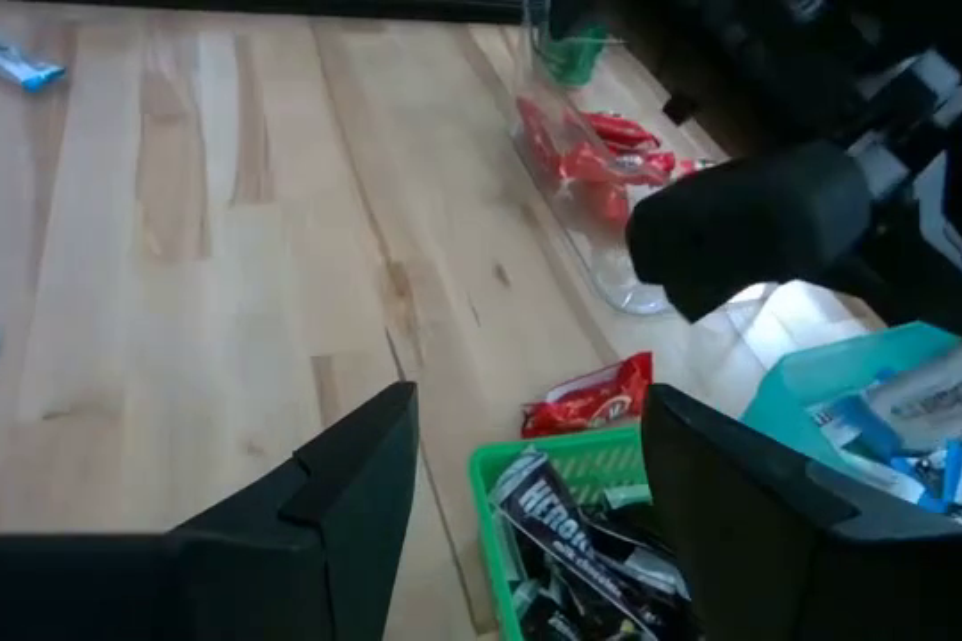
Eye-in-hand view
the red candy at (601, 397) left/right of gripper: right
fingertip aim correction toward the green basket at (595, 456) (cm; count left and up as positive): [-3, -9]
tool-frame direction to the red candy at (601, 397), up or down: down
